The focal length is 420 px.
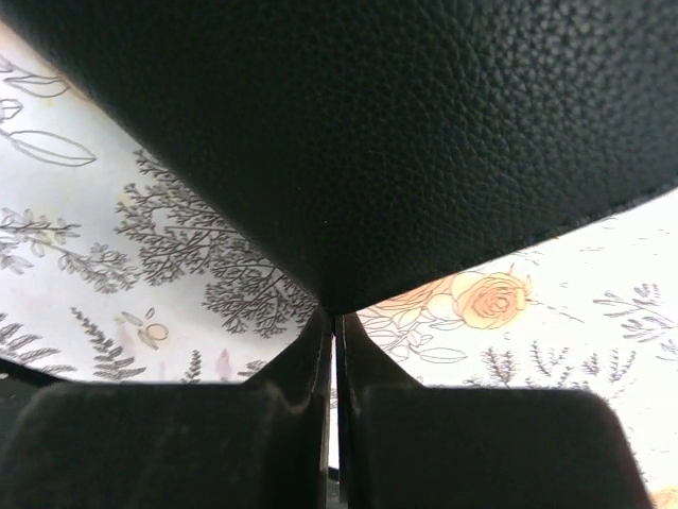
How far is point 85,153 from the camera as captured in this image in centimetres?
11.4

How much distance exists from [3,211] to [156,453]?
12.6 cm

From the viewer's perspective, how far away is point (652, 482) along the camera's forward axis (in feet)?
0.804

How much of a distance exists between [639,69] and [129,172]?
0.412ft

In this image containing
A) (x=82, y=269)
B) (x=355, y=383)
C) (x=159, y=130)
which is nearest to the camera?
(x=355, y=383)

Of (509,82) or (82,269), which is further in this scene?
(82,269)

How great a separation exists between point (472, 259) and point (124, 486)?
9.1 cm

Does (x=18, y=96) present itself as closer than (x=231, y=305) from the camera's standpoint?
Yes

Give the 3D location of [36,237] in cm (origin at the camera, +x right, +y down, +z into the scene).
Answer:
(-9.2, -0.5, 12.5)

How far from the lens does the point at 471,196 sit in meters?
0.097

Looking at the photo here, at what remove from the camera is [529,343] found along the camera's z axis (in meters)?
0.172

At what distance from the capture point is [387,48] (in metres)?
0.088

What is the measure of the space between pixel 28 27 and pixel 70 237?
0.058 metres

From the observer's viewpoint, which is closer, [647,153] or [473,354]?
[647,153]

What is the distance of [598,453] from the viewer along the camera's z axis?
0.031 meters

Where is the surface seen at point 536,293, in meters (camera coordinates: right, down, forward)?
(0.076, 0.015, 0.159)

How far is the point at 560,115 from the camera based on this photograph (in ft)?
0.286

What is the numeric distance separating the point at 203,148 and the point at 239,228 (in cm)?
2.5

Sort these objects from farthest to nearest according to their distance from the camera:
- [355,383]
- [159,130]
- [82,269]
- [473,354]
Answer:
[473,354], [82,269], [159,130], [355,383]

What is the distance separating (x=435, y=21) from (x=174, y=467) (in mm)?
89

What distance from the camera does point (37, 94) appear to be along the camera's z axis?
10.6cm

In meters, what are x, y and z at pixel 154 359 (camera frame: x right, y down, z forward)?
(-0.069, 0.039, 0.155)

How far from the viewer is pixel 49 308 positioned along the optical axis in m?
0.139
